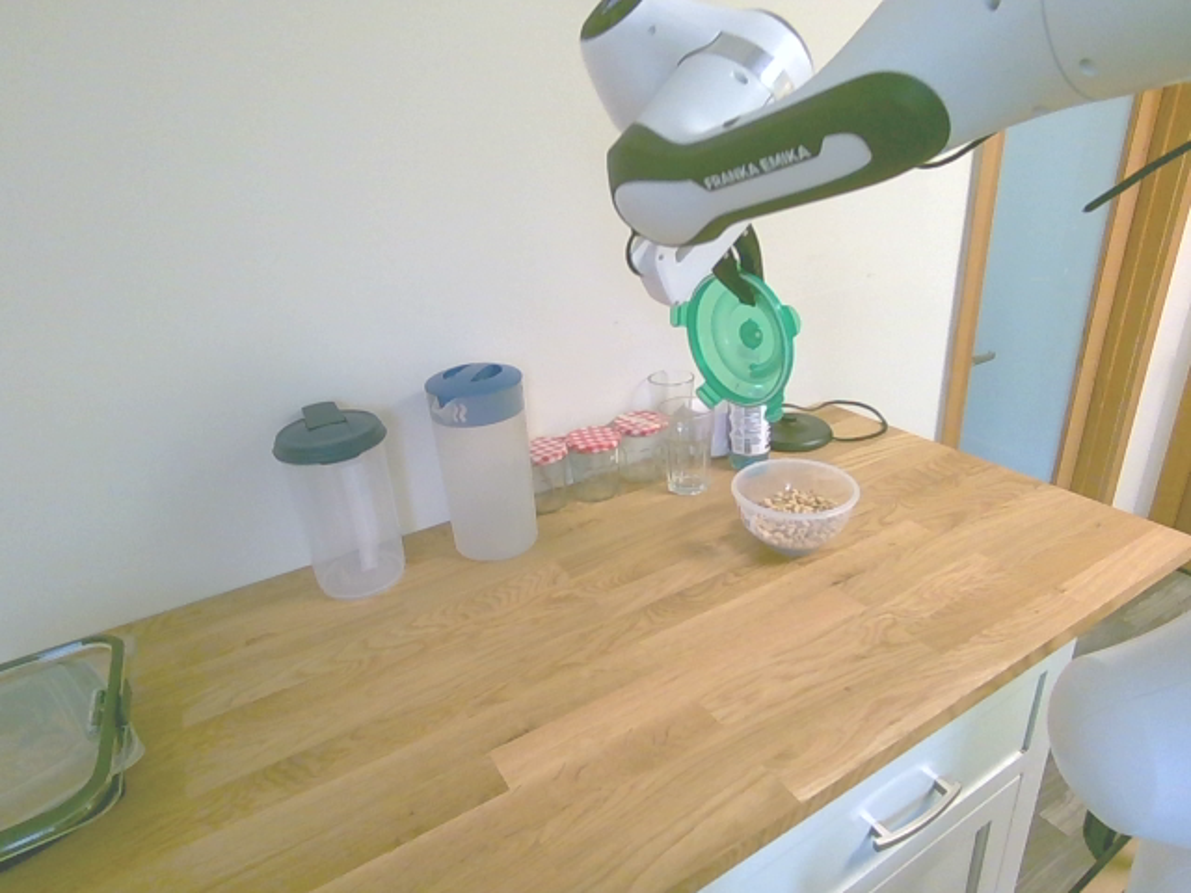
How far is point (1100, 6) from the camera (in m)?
0.337
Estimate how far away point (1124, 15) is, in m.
0.333
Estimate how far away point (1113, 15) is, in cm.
33.6
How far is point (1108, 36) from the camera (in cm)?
34.3
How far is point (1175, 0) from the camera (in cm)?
31.9
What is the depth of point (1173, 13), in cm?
32.3
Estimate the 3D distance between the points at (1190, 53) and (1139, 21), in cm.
2.8
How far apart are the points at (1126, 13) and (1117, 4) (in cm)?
0.6
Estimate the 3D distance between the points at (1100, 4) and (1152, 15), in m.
0.022
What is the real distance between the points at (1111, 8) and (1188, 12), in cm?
2.9
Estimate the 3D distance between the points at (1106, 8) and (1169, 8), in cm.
2.4
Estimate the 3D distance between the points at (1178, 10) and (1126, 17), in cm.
1.9
